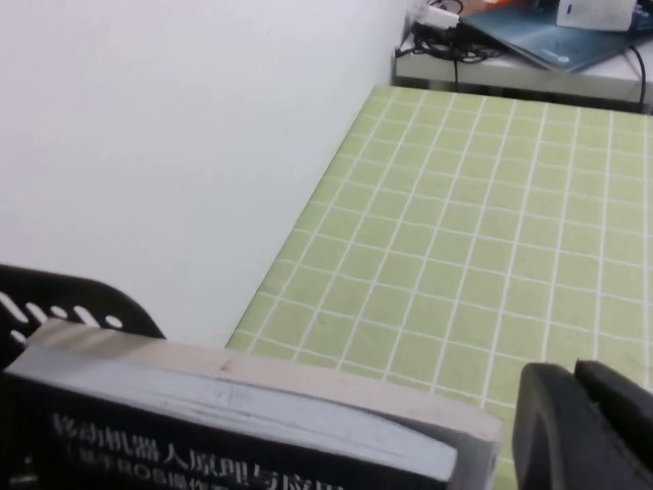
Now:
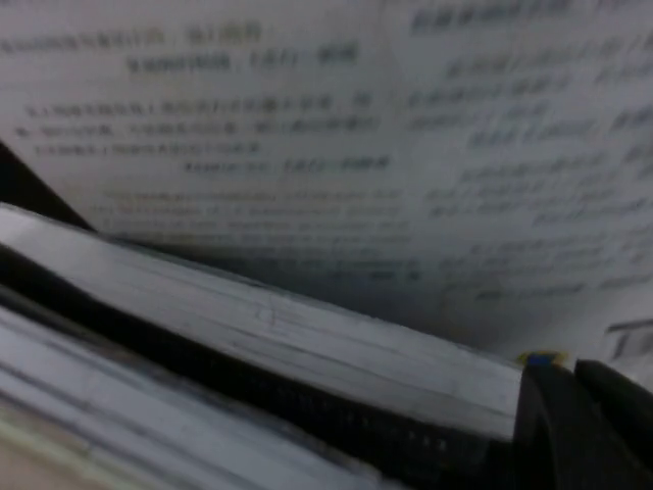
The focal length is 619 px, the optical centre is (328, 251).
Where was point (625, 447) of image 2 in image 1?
on the gripper
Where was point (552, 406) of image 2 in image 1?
on the gripper
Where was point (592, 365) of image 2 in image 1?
on the gripper
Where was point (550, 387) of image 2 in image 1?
on the gripper
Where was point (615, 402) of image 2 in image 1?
on the gripper
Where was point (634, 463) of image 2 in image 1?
on the gripper
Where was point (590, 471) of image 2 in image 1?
on the gripper
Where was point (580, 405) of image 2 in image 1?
on the gripper
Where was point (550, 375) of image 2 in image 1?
on the gripper
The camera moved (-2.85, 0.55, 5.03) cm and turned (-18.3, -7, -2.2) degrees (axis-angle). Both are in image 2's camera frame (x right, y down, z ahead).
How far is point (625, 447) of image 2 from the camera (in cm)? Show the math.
In image 1: it moves with the camera, so can't triangulate
Estimated depth ≈ 8.5 cm
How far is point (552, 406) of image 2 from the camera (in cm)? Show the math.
In image 1: it moves with the camera, so can't triangulate
Estimated depth ≈ 9.6 cm
